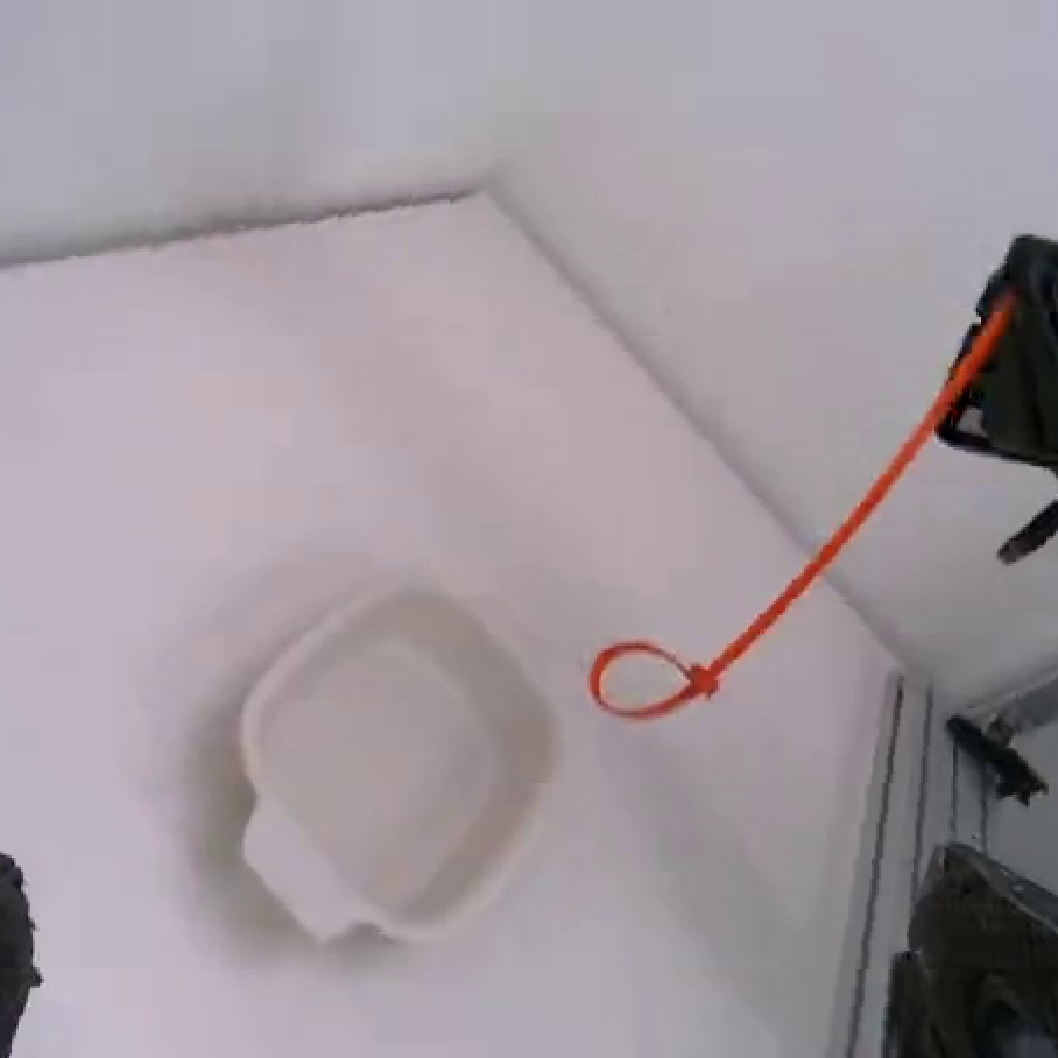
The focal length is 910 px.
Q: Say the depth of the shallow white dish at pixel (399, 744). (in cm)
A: 48.1 cm
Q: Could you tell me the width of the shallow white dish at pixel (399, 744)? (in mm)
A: 147 mm
